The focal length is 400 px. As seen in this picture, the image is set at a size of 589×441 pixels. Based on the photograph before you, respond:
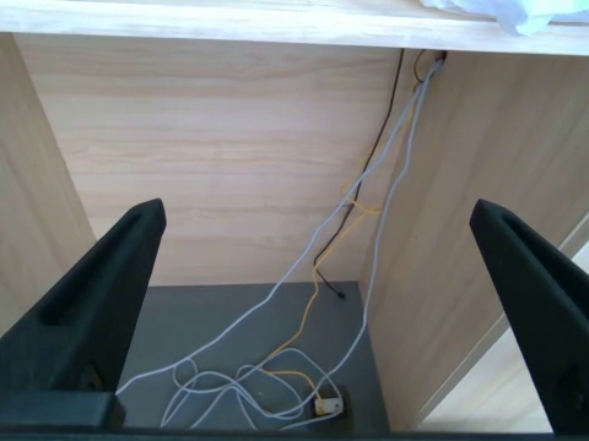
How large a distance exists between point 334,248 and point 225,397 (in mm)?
480

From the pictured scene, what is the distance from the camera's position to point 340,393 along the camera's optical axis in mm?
1057

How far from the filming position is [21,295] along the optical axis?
737 millimetres

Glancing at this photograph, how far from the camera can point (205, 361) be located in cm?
108.3

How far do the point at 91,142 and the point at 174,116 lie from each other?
0.189 metres

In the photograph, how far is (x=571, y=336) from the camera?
0.087 meters

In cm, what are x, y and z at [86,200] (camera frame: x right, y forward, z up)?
(-48.6, 96.6, 4.6)

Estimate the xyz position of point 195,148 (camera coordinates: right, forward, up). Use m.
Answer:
(-0.212, 0.891, 0.151)

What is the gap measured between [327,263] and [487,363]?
1.969ft

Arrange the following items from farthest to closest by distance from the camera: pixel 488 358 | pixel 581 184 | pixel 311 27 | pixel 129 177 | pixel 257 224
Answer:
pixel 257 224, pixel 129 177, pixel 488 358, pixel 581 184, pixel 311 27

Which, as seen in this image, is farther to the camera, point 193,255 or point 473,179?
point 193,255

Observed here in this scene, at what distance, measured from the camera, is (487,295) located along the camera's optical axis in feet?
2.022

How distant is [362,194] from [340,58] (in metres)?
0.348

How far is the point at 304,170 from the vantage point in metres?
0.956

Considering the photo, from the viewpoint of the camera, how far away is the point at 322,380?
1.070 m

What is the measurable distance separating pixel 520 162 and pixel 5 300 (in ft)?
2.695

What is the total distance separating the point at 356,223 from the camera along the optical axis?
1089 mm

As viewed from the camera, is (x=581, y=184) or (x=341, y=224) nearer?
(x=581, y=184)

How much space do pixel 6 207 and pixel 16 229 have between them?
4.4 centimetres

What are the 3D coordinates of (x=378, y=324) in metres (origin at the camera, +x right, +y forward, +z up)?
(0.221, 1.094, -0.276)

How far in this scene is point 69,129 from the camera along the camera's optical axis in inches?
32.78

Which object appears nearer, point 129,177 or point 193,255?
point 129,177

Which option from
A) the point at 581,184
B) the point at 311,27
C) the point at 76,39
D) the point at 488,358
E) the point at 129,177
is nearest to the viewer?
the point at 311,27
